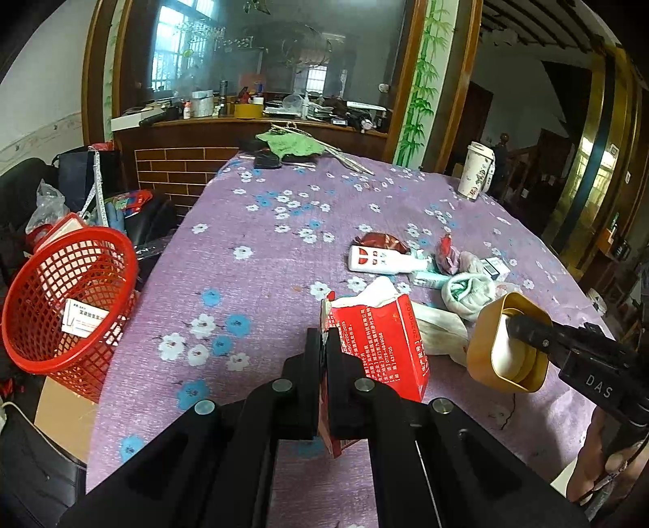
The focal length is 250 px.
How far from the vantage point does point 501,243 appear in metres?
0.458

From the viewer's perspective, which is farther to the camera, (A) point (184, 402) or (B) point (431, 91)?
(B) point (431, 91)

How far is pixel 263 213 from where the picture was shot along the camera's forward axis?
377 mm

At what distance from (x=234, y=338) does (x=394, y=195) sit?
18.56 inches

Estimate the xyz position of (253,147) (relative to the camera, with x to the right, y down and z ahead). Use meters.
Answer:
(-0.182, -0.320, 0.577)

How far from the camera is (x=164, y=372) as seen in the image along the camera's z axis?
157mm

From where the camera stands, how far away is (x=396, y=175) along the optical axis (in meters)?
0.677

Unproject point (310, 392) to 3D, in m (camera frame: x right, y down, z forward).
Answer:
(-0.004, 0.040, 0.076)

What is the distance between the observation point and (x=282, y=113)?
0.788 m

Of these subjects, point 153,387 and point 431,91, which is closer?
point 153,387

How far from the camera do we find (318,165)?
1.975ft

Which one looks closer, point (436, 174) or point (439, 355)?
point (439, 355)

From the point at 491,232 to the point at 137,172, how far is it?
135.3 centimetres

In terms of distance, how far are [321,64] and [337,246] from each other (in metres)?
0.917

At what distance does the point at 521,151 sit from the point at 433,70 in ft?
8.176

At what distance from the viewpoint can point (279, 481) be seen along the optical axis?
119 mm

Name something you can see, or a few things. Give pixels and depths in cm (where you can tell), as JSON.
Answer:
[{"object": "red mesh basket", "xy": [69, 293]}, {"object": "gold box", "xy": [503, 345], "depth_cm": 14.2}, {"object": "torn red carton", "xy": [377, 345], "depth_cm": 12.5}, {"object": "purple floral tablecloth", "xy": [252, 228], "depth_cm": 34.2}, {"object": "green cloth", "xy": [292, 142], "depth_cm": 57.6}]

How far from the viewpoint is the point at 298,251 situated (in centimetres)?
31.1
